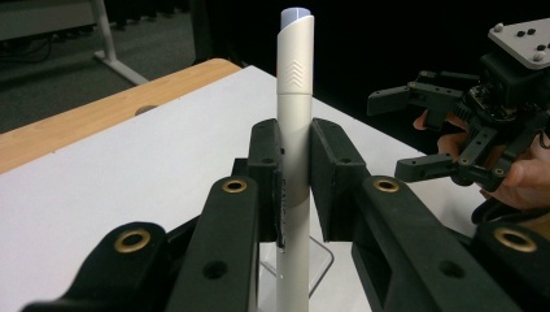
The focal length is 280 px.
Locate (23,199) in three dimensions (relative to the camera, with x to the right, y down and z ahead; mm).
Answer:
(-276, 48, 308)

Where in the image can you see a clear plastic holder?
(321, 260)

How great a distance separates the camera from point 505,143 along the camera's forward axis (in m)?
0.23

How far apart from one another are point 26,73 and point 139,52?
62.8 cm

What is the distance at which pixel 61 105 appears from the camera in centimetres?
140.9

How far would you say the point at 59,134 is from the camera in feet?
1.34

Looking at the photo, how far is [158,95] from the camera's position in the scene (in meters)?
0.52

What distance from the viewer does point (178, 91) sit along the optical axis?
53.4 centimetres

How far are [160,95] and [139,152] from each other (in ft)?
0.56

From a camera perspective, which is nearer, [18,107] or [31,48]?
[18,107]

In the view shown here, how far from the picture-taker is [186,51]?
2.02m

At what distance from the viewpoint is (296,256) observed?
10.1 cm

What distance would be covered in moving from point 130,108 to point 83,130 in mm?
82

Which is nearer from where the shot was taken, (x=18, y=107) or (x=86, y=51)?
(x=18, y=107)

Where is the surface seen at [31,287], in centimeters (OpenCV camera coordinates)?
(-21.7, 11.7, 25.0)

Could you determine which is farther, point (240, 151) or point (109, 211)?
point (240, 151)

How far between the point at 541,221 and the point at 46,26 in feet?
6.44

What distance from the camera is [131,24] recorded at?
7.290 feet

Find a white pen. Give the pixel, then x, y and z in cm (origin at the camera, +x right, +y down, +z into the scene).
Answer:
[295, 78], at (0.6, -2.4, 8.7)
